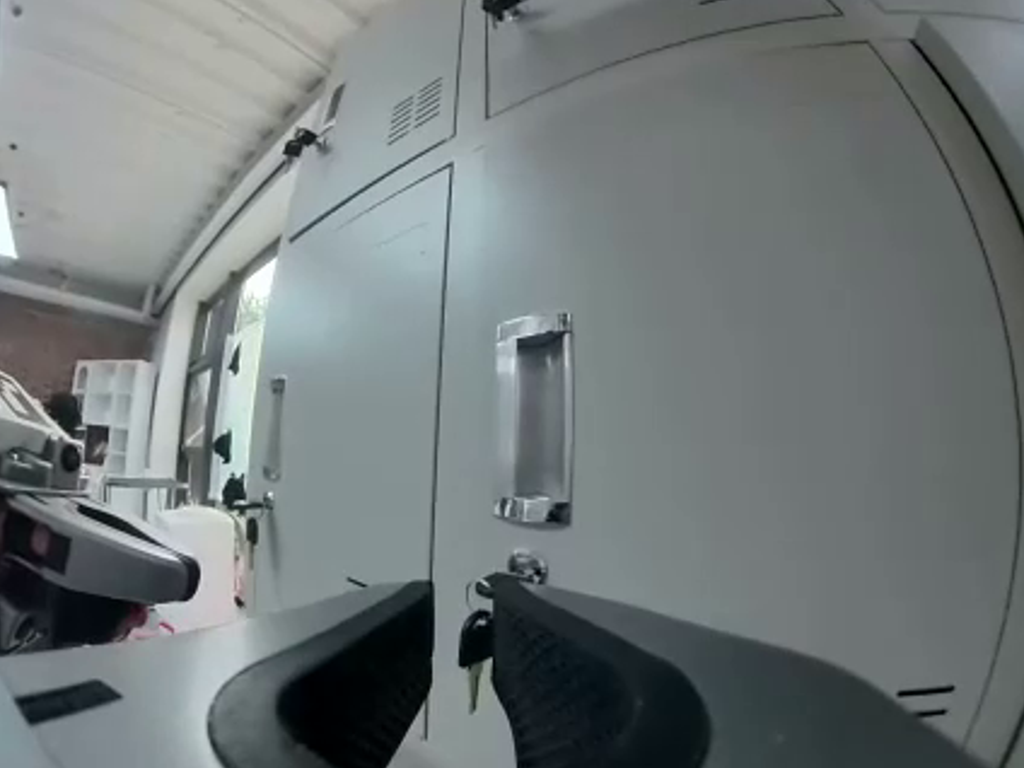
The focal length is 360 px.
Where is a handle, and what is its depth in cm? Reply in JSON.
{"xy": [532, 419], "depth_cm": 18.6}
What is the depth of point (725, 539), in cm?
12.5
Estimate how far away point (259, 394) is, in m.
0.390
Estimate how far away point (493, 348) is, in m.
0.207
